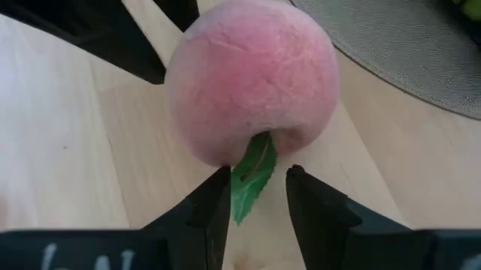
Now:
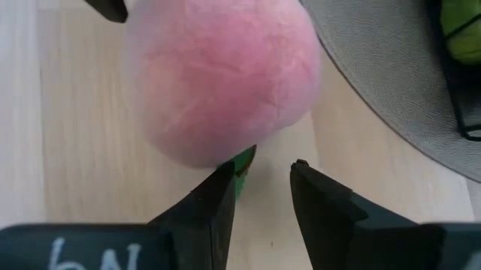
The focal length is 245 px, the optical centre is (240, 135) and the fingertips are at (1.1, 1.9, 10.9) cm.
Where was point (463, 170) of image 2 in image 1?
out of view
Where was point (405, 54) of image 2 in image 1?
[423, 33]
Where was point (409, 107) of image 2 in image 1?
[445, 79]
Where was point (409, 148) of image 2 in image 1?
[463, 119]
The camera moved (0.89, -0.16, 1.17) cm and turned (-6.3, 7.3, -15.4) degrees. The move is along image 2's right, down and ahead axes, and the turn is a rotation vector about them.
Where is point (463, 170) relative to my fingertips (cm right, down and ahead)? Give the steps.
In image 1: out of view, so can't triangulate
Depth ≈ 14.7 cm
Right of the camera ≈ 13.6 cm
Down from the camera ≈ 2.2 cm
From the fingertips = (right, down, depth) - fingertips = (13.6, 2.2, 14.7) - (1.1, 1.9, 10.9) = (12.5, 0.3, 3.8) cm
Between the fingers? no
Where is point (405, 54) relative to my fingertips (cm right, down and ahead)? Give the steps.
In image 1: (423, 33)
Lens distortion: small
Corrected for the turn = (423, 33) rotated by (6.3, -7.3, 15.4) degrees = (407, 58)
Disparity in y = 58 - 54 = 4 px, too small to triangulate
Depth ≈ 15.3 cm
Right of the camera = (x - centre x) × depth / focal length = (405 - 240) × 15.3 / 245 = 10.3 cm
Down from the camera = (y - centre y) × depth / focal length = (54 - 135) × 15.3 / 245 = -5.1 cm
From the fingertips = (right, down, depth) - fingertips = (10.3, -5.1, 15.3) - (1.1, 1.9, 10.9) = (9.2, -7.0, 4.4) cm
Between the fingers? no
